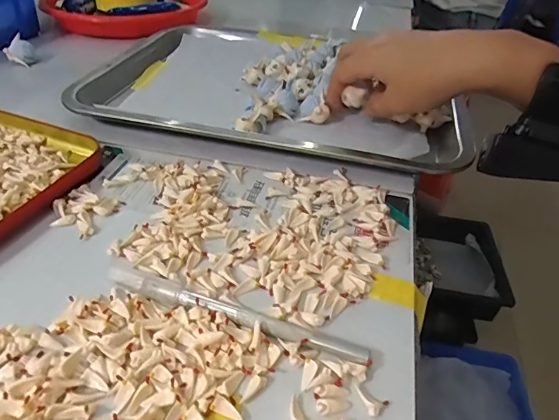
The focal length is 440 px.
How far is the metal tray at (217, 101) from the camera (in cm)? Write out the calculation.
Endpoints: (69, 86), (475, 155)
True size ≈ 41.2 cm
Size in pixels = √((475 - 69)² + (155 - 86)²) = 412 px
Depth = focal length · true size / size in pixels = 440 · 41.2 / 412 = 44.0 cm
